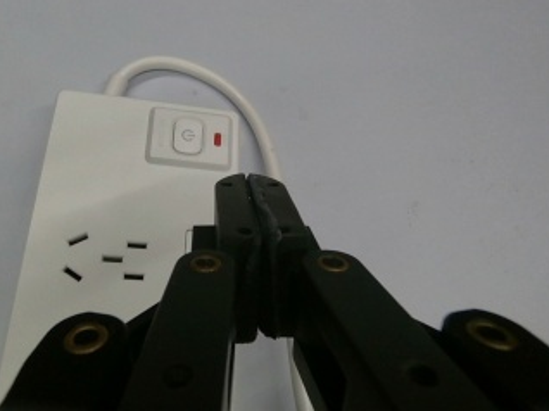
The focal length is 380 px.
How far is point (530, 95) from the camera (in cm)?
26.7
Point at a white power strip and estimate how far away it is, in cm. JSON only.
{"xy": [140, 154], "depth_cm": 16.9}
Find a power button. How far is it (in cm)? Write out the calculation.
Location: (189, 126)
Edge pixels: (173, 136), (202, 136)
Size in the image = 202 - 173 = 29 px
Real size ≈ 1.3 cm
Depth = focal length · real size / size in the image = 380 · 1.3 / 29 = 17.0 cm
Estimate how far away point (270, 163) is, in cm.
19.5
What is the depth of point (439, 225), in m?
0.215
